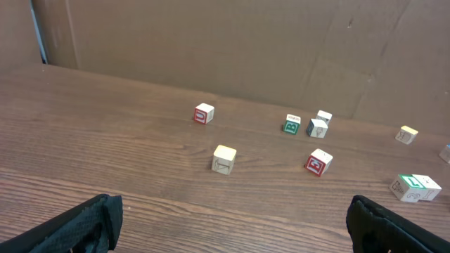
Give your best guess for how wide the white acorn cube at [223, 153] is.
A: 0.29 metres
B: 0.14 metres
C: 0.06 metres
D: 0.03 metres
Answer: D: 0.03 metres
What's the camera depth reading for the white acorn cube at [223, 153]?
A: 0.61 metres
B: 0.35 metres
C: 0.20 metres
Answer: B: 0.35 metres
